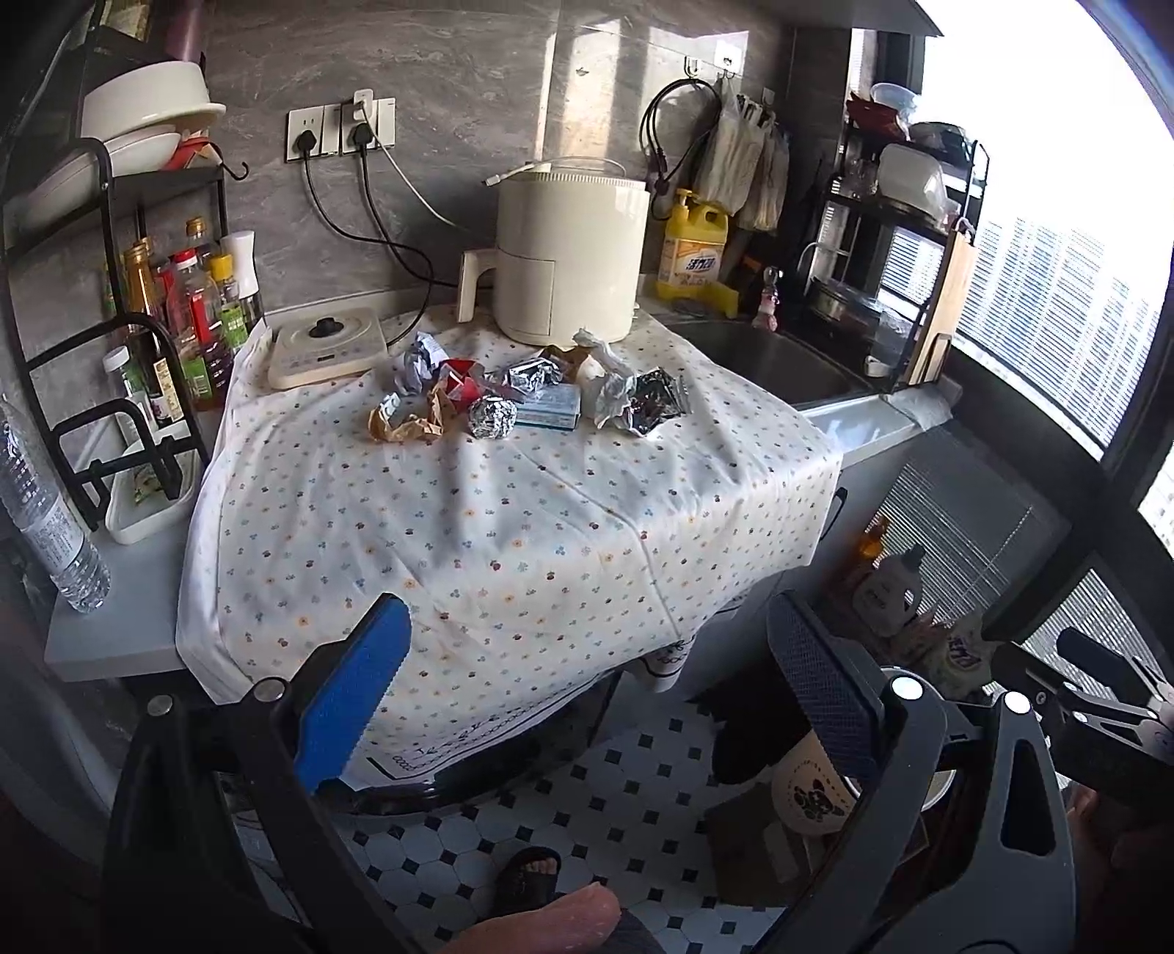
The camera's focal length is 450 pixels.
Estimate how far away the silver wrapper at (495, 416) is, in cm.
45.9
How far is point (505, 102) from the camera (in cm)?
56.6
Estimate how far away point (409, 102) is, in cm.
49.7
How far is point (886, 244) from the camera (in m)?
0.817
